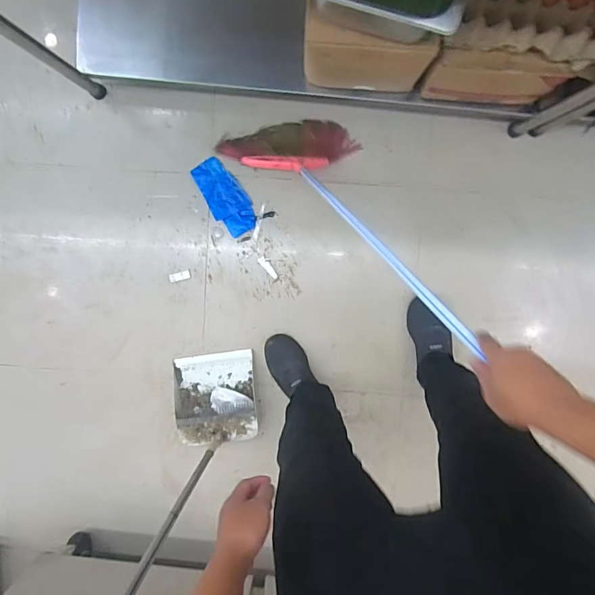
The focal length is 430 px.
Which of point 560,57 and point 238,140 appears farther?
point 238,140

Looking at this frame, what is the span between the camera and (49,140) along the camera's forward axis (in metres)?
1.132

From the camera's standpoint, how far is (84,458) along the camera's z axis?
1.252m

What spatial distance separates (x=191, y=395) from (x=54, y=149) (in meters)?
0.758

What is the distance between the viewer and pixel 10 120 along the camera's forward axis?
111.6 centimetres

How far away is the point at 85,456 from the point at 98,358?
11.81 inches

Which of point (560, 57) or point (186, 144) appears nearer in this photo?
point (560, 57)

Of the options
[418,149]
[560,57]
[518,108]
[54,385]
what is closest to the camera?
[560,57]

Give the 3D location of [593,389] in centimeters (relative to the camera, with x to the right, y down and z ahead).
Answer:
(78.6, 24.5, 113.4)

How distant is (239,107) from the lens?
111.9cm

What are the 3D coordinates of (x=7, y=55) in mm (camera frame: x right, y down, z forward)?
(-711, -593, 1048)

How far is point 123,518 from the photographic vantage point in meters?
1.236

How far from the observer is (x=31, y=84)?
1.080 metres

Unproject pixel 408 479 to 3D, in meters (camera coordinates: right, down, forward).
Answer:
(0.309, 0.507, 1.188)

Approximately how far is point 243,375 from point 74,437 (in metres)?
0.534

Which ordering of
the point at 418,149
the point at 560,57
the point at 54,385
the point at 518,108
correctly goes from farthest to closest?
1. the point at 54,385
2. the point at 418,149
3. the point at 518,108
4. the point at 560,57

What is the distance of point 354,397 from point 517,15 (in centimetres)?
91.9

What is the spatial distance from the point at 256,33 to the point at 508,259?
0.856 m

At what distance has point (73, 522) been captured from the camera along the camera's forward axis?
123.3cm

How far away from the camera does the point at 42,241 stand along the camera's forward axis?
45.53 inches

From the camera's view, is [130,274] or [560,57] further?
[130,274]

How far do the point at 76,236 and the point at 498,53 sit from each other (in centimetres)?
108.7

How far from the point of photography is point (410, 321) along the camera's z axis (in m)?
1.143
